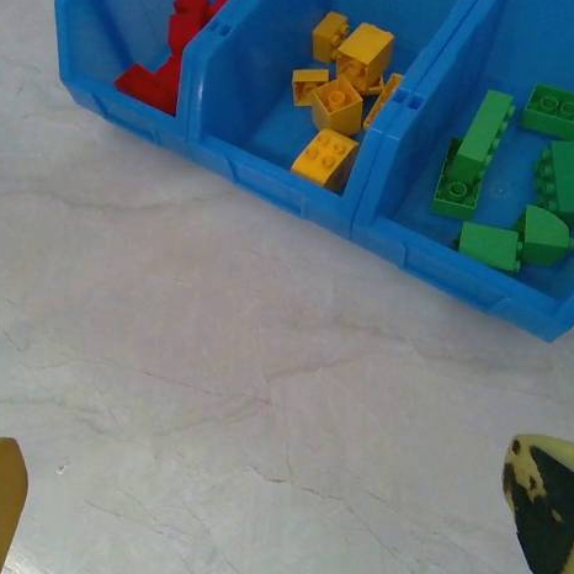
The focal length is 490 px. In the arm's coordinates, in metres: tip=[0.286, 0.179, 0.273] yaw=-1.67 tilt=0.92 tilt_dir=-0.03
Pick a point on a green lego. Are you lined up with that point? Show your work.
Green lego: at (558, 112)
Where the gripper would land if lowered vertically: (300, 500)
Gap right in the picture ≈ 0.230 m
Gap up in the picture ≈ 0.289 m
Picture right, in the arm's axes = (cos(yaw), sin(yaw)) = (cos(-1.67), sin(-1.67)) = (-0.099, -0.995)
Picture up, in the arm's axes = (-sin(yaw), cos(yaw)) = (0.995, -0.099)
Move = gap right · picture right + gap up · picture up = 0.230 · (-0.099, -0.995) + 0.289 · (0.995, -0.099) = (0.265, -0.257) m
Goal = tip + move = (0.286, 0.179) + (0.265, -0.257) = (0.551, -0.078) m
Length of the move = √(0.265² + (-0.257)²) = 0.369 m
Lined up (within 0.02 m)? 0.369 ≥ 0.02, so no
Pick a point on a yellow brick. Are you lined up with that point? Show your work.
Yellow brick: at (330, 32)
Where the gripper would land if lowered vertically: (300, 500)
Gap right in the picture ≈ 0.050 m
Gap up in the picture ≈ 0.395 m
Picture right, in the arm's axes = (cos(yaw), sin(yaw)) = (cos(-1.67), sin(-1.67)) = (-0.099, -0.995)
Picture up, in the arm's axes = (-sin(yaw), cos(yaw)) = (0.995, -0.099)
Move = gap right · picture right + gap up · picture up = 0.050 · (-0.099, -0.995) + 0.395 · (0.995, -0.099) = (0.388, -0.089) m
Goal = tip + move = (0.286, 0.179) + (0.388, -0.089) = (0.674, 0.090) m
Length of the move = √(0.388² + (-0.089)²) = 0.398 m
Lined up (within 0.02 m)? 0.398 ≥ 0.02, so no
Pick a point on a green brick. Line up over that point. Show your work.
Green brick: at (492, 118)
Where the gripper would land if lowered vertically: (300, 500)
Gap right in the picture ≈ 0.157 m
Gap up in the picture ≈ 0.254 m
Picture right, in the arm's axes = (cos(yaw), sin(yaw)) = (cos(-1.67), sin(-1.67)) = (-0.099, -0.995)
Picture up, in the arm's axes = (-sin(yaw), cos(yaw)) = (0.995, -0.099)
Move = gap right · picture right + gap up · picture up = 0.157 · (-0.099, -0.995) + 0.254 · (0.995, -0.099) = (0.237, -0.181) m
Goal = tip + move = (0.286, 0.179) + (0.237, -0.181) = (0.523, -0.002) m
Length of the move = √(0.237² + (-0.181)²) = 0.298 m
Lined up already (within 0.02 m)? 0.298 ≥ 0.02, so no
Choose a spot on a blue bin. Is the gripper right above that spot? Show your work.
Blue bin: at (471, 38)
Where the gripper would land if lowered vertically: (300, 500)
Gap right in the picture ≈ 0.135 m
Gap up in the picture ≈ 0.286 m
Picture right, in the arm's axes = (cos(yaw), sin(yaw)) = (cos(-1.67), sin(-1.67)) = (-0.099, -0.995)
Picture up, in the arm's axes = (-sin(yaw), cos(yaw)) = (0.995, -0.099)
Move = gap right · picture right + gap up · picture up = 0.135 · (-0.099, -0.995) + 0.286 · (0.995, -0.099) = (0.271, -0.163) m
Goal = tip + move = (0.286, 0.179) + (0.271, -0.163) = (0.557, 0.016) m
Length of the move = √(0.271² + (-0.163)²) = 0.316 m
Lined up (within 0.02 m)? 0.316 ≥ 0.02, so no
